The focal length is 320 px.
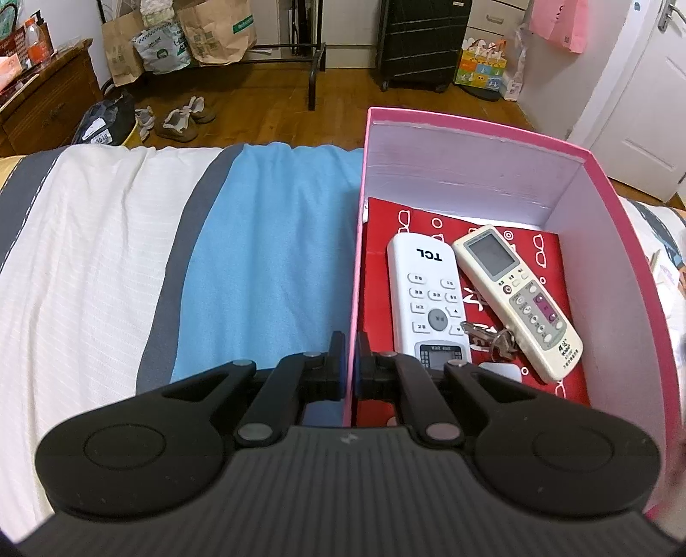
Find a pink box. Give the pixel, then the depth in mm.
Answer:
(615,285), 183 mm

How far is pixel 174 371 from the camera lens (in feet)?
0.681

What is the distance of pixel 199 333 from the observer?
226 mm

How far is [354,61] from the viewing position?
131.9 cm

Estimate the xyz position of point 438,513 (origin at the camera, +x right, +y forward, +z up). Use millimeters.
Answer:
(15, 38, -40)

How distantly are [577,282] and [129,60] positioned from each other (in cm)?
152.6

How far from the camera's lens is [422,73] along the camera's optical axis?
1203mm

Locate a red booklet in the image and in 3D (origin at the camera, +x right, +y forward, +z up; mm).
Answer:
(381, 266), at (26, 232, -1)

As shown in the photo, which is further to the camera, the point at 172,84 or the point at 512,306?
the point at 172,84

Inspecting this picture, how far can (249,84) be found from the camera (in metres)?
1.226

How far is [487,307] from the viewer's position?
0.783 feet

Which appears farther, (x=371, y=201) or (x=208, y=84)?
(x=208, y=84)

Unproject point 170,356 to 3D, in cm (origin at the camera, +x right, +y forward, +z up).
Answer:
(-13.4, 21.3, -7.1)

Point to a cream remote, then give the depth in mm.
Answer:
(514, 295), 226 mm

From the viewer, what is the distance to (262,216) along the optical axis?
0.963 ft

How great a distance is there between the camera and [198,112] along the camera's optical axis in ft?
3.349

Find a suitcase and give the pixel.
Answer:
(422, 43)

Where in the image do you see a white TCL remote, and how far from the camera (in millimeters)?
(426, 295), 210 millimeters

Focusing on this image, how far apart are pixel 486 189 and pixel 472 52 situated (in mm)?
1415

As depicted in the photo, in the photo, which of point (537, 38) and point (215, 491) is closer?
point (215, 491)

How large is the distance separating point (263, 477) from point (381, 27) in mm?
1446

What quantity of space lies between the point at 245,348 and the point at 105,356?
127 mm
